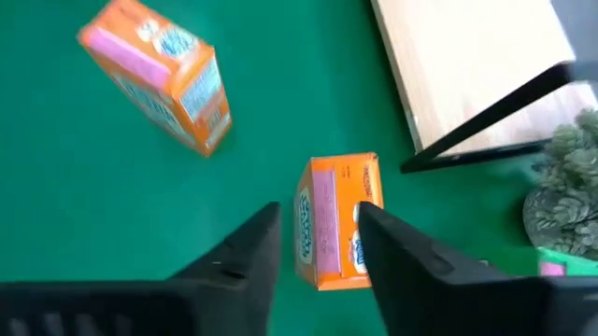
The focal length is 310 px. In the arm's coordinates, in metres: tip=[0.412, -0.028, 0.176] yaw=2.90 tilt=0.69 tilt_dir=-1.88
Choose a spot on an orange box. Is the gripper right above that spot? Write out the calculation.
Orange box: at (154, 59)
Where the gripper would land: (308, 237)
Gap right in the image ≈ -0.091 m
Gap up in the image ≈ 0.098 m
Image right, in the arm's axes = (cos(yaw), sin(yaw)) = (cos(2.90), sin(2.90)) = (-0.971, 0.239)
Image up, in the arm's axes = (-sin(yaw), cos(yaw)) = (-0.239, -0.971)
Move = gap right × image right + gap up × image up = -0.091 × (-0.971, 0.239) + 0.098 × (-0.239, -0.971) = (0.065, -0.117) m
Goal = tip + move = (0.412, -0.028) + (0.065, -0.117) = (0.477, -0.145) m
Distance to move = √(0.065² + (-0.117)²) = 0.134 m
Lined up (within 0.02 m)? 0.134 ≥ 0.02, so no
